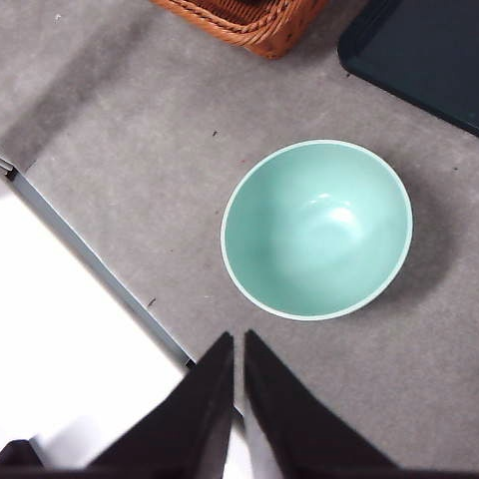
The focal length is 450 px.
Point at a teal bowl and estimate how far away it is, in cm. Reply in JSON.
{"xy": [318, 219], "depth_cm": 33.4}
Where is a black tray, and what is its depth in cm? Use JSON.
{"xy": [466, 60], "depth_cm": 33.4}
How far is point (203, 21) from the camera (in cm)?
36.4
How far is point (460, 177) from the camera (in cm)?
31.2
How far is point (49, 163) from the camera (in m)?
0.47
